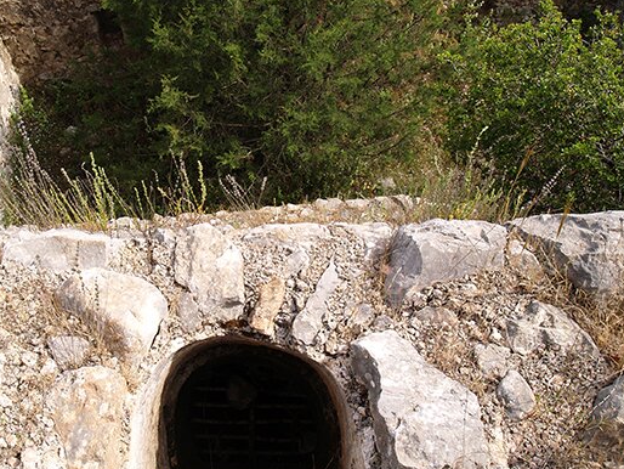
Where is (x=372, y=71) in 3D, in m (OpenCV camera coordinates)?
(0.66, -1.81, 7.58)

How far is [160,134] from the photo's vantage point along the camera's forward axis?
27.4 ft

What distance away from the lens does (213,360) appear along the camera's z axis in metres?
5.36

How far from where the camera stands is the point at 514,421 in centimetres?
378

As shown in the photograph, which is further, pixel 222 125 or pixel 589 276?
pixel 222 125

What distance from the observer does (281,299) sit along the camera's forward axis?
167 inches

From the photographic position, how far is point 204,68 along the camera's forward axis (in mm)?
7403

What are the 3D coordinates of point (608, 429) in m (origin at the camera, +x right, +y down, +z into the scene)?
(1.58, 1.04, 3.68)

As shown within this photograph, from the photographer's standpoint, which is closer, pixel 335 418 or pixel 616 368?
pixel 616 368

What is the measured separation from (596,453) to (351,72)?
16.4 ft

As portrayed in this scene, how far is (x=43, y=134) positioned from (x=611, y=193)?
7162 mm

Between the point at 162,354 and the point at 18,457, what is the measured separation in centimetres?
100

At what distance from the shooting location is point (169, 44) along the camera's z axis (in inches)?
287

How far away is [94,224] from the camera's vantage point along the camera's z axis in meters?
4.76

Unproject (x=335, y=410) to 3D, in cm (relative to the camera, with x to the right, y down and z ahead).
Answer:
(17, 129, 490)

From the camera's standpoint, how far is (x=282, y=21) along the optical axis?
733cm

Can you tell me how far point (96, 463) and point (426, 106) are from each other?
5572 mm

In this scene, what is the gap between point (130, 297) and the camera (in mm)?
4032

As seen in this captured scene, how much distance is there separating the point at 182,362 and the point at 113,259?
3.56 feet

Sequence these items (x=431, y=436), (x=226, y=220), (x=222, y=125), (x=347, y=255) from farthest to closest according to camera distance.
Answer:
(x=222, y=125) > (x=226, y=220) > (x=347, y=255) > (x=431, y=436)

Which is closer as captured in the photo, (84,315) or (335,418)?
(84,315)

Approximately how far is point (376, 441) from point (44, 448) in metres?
1.83

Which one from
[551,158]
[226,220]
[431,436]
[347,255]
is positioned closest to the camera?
[431,436]
